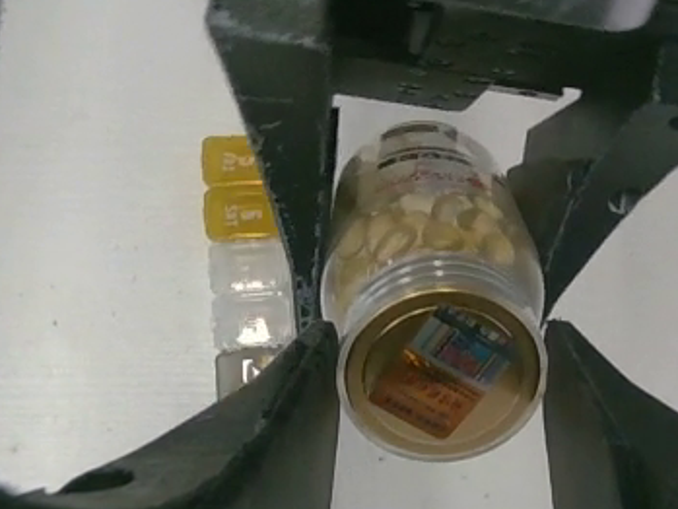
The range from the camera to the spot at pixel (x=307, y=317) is 203 millimeters.
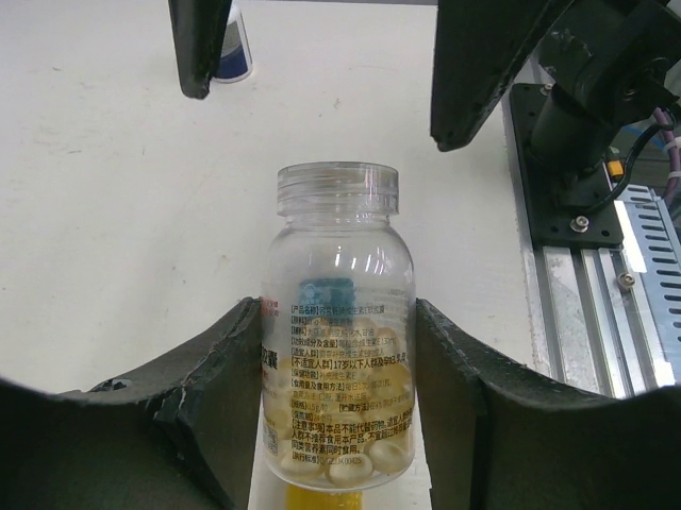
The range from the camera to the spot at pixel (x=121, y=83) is 458 millimeters.
